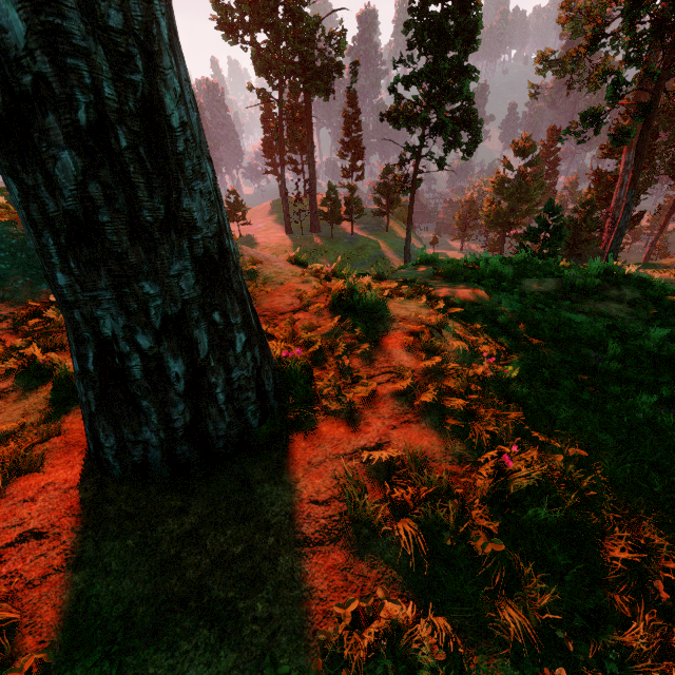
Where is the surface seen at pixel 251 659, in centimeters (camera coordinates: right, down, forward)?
(-45, 169, 177)

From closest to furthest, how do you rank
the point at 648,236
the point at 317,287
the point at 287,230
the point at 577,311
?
the point at 317,287 < the point at 577,311 < the point at 287,230 < the point at 648,236

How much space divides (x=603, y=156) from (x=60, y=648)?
190 feet

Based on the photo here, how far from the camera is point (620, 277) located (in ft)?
23.4

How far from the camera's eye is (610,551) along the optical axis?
247 cm

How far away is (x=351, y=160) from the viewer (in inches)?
2132

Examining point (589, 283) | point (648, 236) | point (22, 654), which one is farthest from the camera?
point (648, 236)

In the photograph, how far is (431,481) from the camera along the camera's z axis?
2.60 metres

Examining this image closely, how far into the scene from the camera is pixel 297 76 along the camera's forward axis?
114 ft

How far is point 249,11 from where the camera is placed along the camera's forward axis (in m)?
31.6

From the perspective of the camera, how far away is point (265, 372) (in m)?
2.81

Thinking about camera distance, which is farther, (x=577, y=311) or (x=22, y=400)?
(x=577, y=311)

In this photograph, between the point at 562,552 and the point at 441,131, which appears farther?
the point at 441,131

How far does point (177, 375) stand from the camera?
7.29ft

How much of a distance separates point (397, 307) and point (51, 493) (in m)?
3.87

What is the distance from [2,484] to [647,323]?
336 inches

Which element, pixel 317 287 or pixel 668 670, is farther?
pixel 317 287

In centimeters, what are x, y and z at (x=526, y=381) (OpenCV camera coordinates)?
(197, 45, 351)

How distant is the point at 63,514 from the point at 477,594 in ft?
9.24

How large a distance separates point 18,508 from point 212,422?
1500 mm

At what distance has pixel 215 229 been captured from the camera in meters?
2.15

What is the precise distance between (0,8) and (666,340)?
22.6 feet

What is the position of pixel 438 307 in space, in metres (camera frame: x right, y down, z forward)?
(1.37, -0.41, 4.58)
